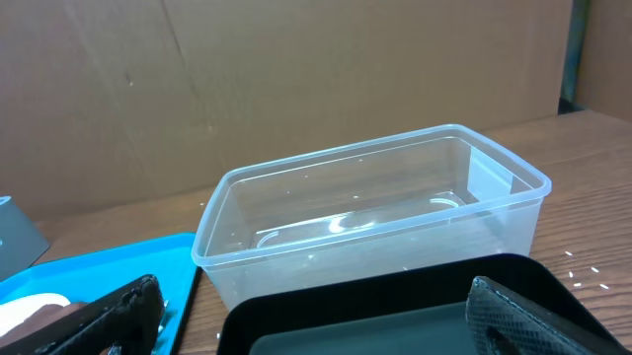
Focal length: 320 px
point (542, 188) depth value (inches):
10.1
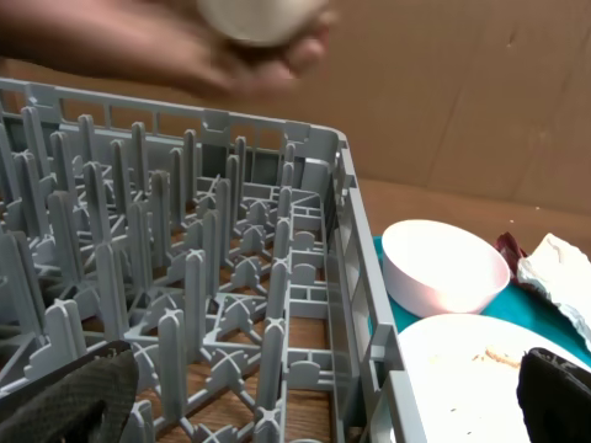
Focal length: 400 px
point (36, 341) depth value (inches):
11.1
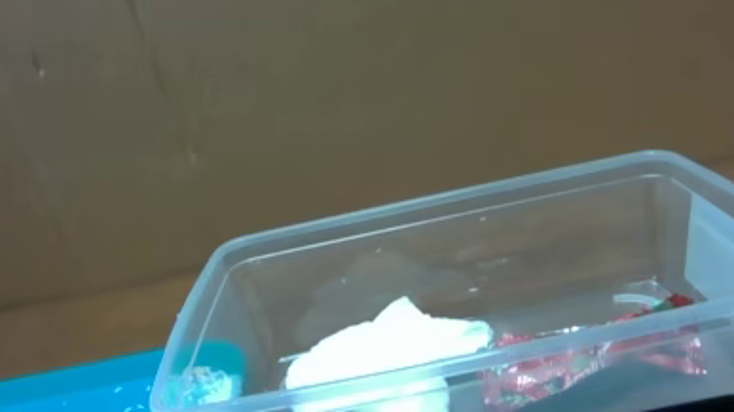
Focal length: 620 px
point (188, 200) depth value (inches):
24.5
